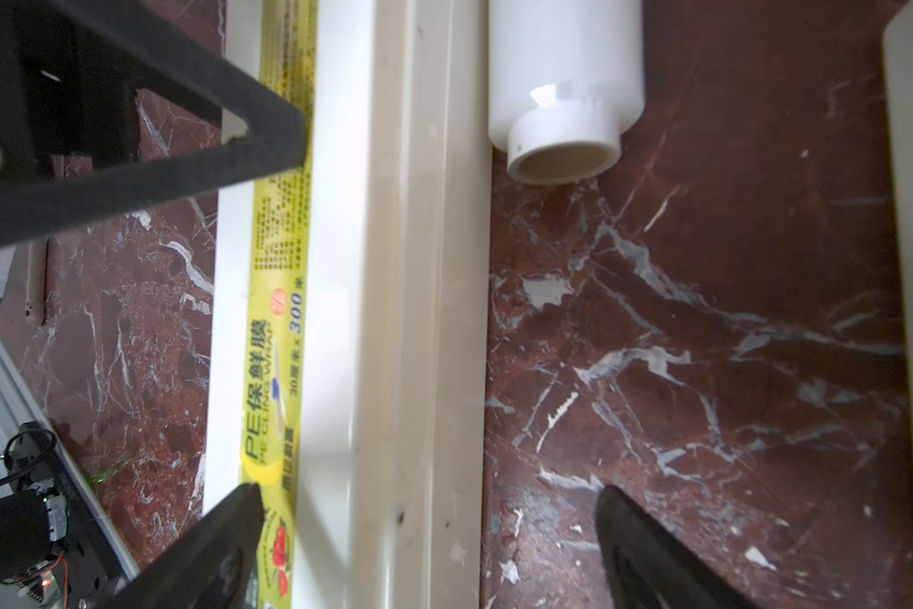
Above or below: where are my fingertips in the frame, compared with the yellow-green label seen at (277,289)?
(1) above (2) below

2

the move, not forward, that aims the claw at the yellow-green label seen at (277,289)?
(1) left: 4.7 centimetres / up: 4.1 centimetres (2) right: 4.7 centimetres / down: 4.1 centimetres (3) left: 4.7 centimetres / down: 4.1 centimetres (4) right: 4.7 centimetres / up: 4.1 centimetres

1

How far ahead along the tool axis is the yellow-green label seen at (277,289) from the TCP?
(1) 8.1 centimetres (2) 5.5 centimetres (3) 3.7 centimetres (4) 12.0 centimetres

3

